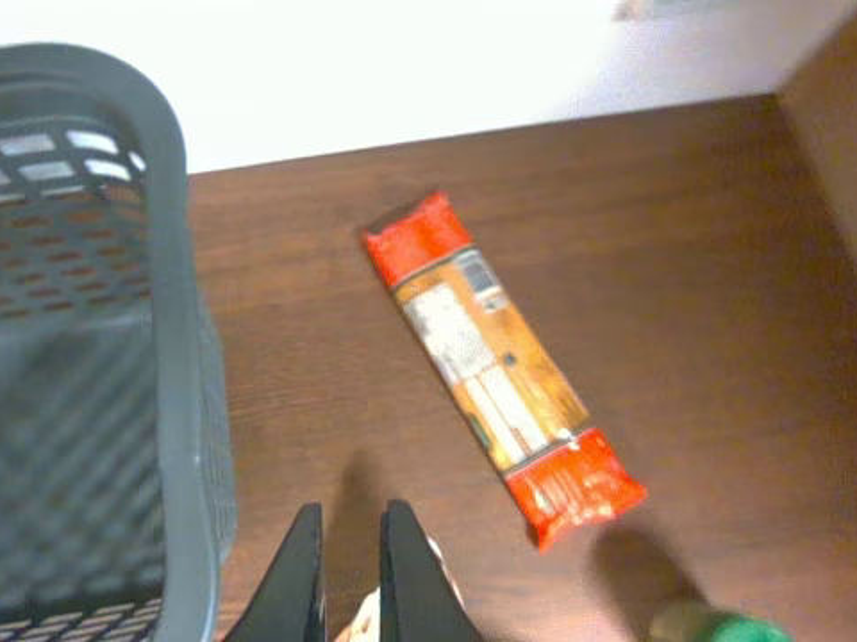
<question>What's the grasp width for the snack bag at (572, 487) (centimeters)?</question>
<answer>Around 8.6 cm across.</answer>
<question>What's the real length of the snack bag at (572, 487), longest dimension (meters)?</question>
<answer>0.297 m, roughly.</answer>
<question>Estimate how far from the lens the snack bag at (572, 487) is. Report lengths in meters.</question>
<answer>0.448 m, roughly.</answer>
